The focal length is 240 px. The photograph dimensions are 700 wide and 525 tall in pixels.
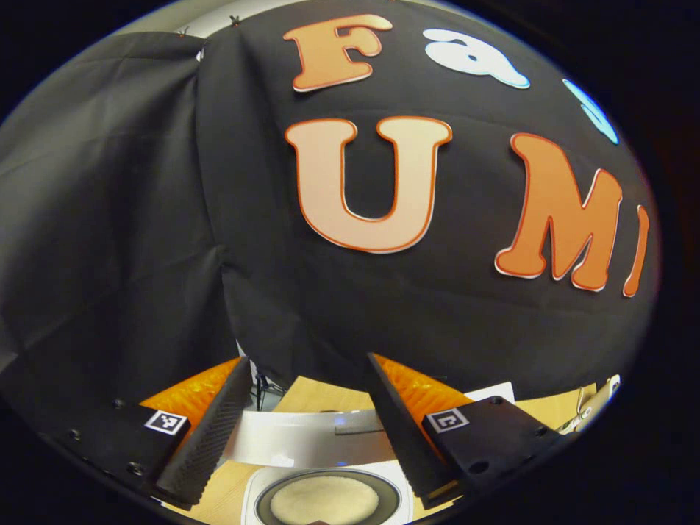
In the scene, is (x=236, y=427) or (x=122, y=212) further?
(x=122, y=212)

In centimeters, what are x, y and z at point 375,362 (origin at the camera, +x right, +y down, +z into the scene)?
(1.8, 6.7, 12.9)

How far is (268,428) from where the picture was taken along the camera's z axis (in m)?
0.093

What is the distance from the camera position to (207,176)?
518 millimetres

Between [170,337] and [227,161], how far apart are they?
22.66 inches

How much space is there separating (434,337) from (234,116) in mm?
772

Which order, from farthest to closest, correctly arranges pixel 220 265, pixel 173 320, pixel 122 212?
1. pixel 220 265
2. pixel 173 320
3. pixel 122 212

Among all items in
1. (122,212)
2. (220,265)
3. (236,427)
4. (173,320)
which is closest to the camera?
(236,427)

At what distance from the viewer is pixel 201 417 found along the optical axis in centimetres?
6.1

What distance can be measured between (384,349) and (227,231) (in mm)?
551

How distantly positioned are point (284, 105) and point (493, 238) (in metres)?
0.536

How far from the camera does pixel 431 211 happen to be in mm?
404

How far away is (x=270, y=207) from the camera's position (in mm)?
557

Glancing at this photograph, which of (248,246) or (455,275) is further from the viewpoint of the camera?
(248,246)

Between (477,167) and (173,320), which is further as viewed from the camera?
(173,320)

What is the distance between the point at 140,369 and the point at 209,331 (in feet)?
0.880

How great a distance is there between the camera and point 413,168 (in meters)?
0.388

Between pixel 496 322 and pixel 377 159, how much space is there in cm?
43.0

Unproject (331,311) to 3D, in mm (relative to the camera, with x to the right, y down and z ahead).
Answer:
(-42, 138, 573)

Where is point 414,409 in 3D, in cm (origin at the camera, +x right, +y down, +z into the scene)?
(3.2, 7.3, 8.3)

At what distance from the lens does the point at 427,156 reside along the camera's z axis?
370mm

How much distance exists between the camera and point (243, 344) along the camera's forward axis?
0.753 metres

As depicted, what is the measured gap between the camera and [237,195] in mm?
546
